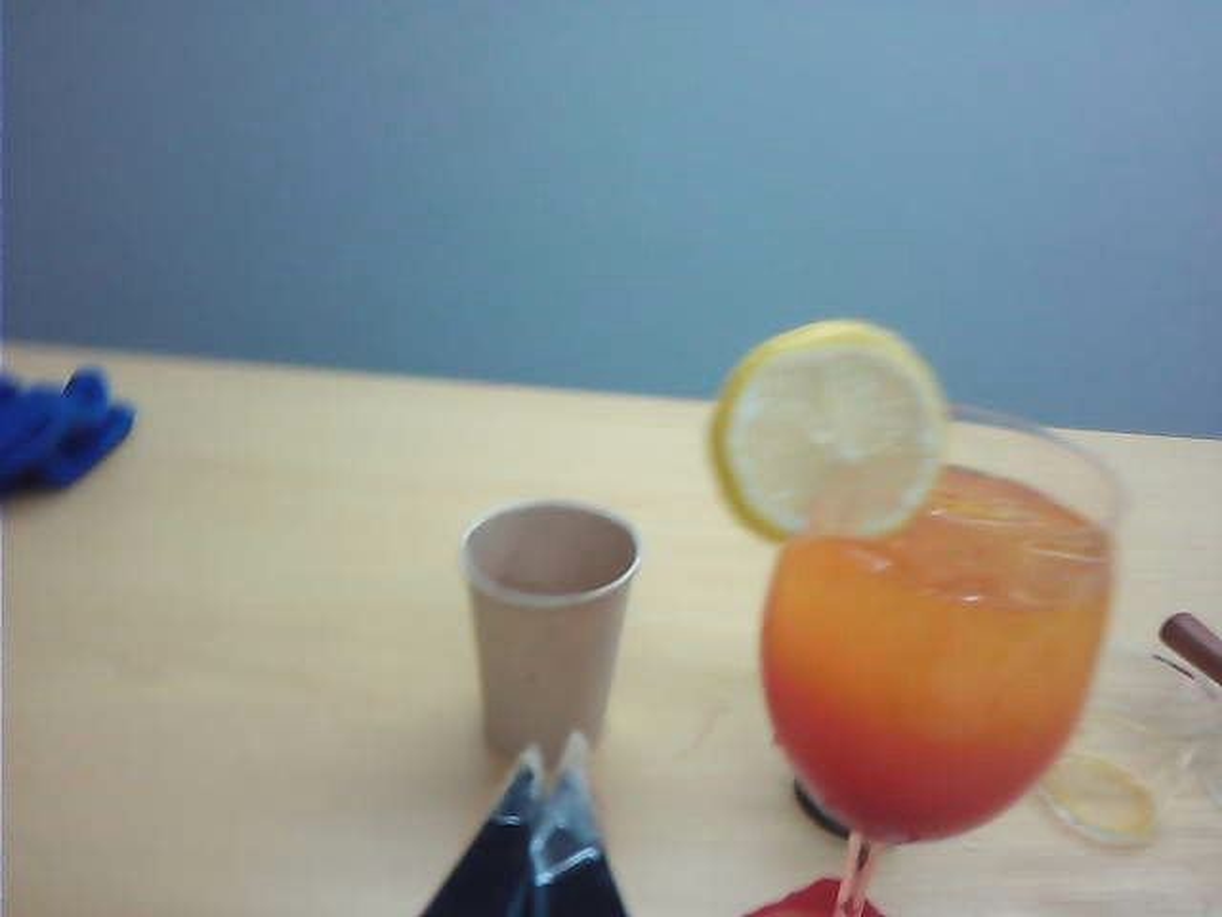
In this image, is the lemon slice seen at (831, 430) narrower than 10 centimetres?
Yes.

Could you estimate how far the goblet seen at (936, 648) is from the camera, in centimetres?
17.8 centimetres.

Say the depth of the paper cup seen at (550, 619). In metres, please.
0.325 metres.

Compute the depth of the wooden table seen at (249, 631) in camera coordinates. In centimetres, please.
43.8 centimetres.

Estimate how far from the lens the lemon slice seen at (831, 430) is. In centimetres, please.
19.0 centimetres.

